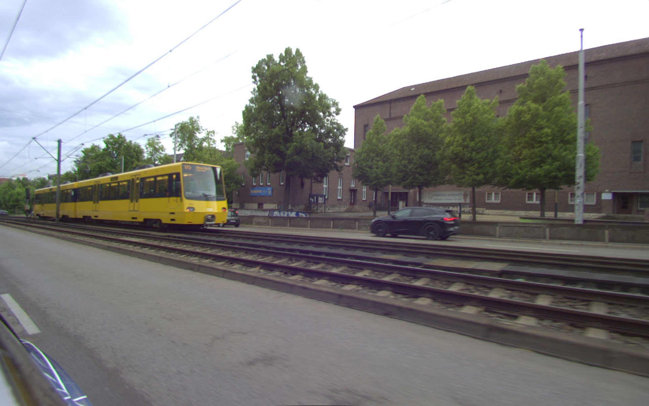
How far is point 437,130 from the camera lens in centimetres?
3023

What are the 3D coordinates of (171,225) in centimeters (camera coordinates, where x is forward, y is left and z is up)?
(1740, 764, -117)

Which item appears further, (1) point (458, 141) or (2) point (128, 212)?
(1) point (458, 141)

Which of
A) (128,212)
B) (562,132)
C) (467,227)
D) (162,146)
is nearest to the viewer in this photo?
(467,227)

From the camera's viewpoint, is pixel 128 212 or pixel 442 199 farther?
pixel 442 199

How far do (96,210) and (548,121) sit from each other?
32.9 metres

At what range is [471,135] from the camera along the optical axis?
1030 inches

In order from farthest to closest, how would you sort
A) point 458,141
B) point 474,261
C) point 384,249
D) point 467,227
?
point 458,141, point 467,227, point 384,249, point 474,261

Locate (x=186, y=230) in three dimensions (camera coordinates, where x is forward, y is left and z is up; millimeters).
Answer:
(17163, 6748, -1443)

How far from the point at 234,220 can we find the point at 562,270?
13773 mm

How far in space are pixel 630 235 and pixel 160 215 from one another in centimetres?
2147

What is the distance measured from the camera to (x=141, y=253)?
962 cm

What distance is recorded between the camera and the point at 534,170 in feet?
74.4

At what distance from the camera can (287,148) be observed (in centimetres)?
2977

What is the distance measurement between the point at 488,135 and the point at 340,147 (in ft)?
41.8

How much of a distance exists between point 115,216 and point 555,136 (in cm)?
2964

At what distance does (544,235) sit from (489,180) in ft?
34.7

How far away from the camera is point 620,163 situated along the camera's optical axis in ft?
115

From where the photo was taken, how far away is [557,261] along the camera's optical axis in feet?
27.0

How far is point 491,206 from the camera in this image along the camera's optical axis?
42.7 m

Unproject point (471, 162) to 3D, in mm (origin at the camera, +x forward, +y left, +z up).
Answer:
(25895, -11631, 2907)

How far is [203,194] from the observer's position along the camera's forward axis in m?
16.1

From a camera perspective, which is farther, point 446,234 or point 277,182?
point 277,182
